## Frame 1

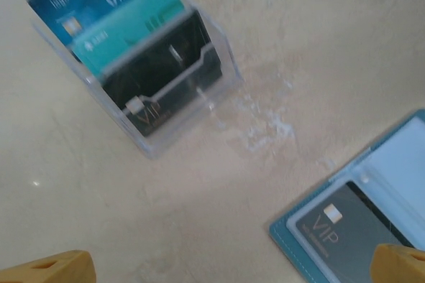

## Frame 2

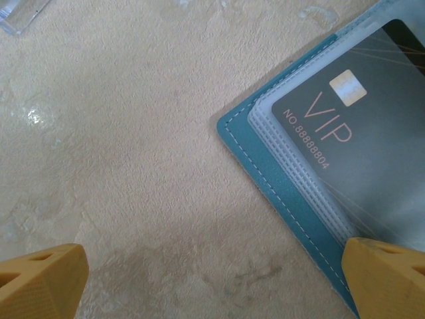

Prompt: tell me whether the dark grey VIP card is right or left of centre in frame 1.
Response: Right

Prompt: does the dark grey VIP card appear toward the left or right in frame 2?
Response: Right

